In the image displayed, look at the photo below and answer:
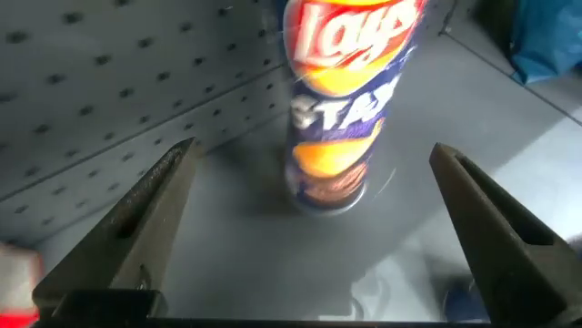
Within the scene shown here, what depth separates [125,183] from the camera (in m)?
0.25

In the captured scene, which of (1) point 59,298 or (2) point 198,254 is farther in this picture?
(2) point 198,254

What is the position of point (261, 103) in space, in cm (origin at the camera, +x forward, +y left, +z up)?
(27.5, 2.7, 5.8)

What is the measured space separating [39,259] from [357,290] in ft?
0.79

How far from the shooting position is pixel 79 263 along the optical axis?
72 millimetres

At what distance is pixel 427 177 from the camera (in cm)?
25.8

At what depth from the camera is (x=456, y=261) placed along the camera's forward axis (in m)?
0.22

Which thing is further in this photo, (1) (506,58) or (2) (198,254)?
(1) (506,58)

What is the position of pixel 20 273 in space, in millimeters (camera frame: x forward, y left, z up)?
(201, 185, -73)

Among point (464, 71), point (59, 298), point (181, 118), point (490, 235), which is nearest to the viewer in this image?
point (59, 298)

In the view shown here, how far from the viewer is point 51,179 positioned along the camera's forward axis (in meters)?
0.20

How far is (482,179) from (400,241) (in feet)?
0.47

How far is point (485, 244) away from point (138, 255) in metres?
0.10

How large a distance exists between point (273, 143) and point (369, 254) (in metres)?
0.13

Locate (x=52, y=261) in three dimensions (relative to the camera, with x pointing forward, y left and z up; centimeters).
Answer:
(23.0, 18.6, -7.4)

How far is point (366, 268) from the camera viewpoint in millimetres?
227

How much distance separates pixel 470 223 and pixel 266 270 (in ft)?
0.54

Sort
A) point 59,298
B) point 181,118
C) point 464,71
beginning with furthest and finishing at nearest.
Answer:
point 464,71
point 181,118
point 59,298

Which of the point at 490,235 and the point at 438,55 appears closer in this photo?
the point at 490,235

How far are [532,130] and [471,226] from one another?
0.26m

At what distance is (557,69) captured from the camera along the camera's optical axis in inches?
12.30

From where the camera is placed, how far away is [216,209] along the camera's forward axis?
0.845 feet

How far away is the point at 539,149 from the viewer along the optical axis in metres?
0.27
